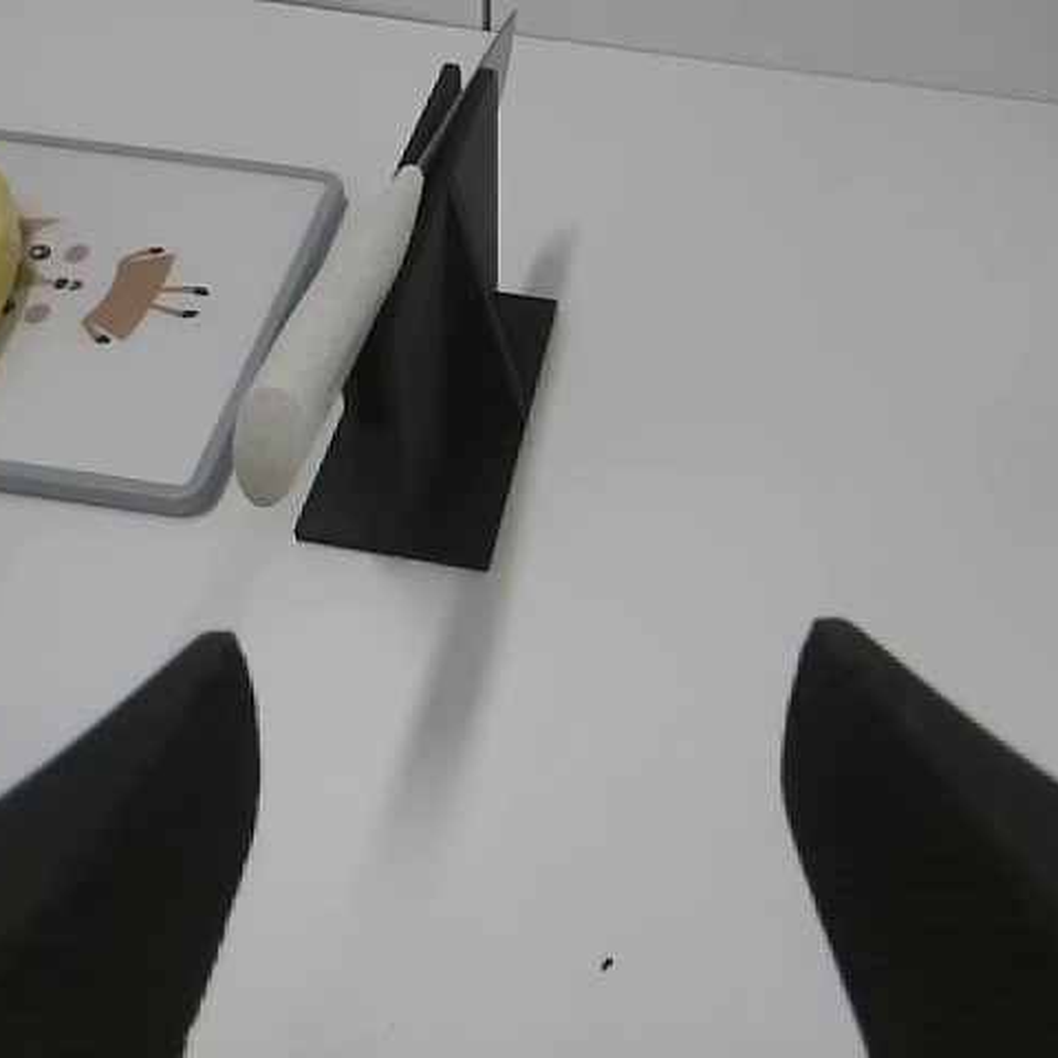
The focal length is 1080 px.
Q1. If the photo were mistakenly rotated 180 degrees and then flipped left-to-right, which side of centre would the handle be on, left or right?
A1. left

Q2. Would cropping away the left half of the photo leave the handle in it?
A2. no

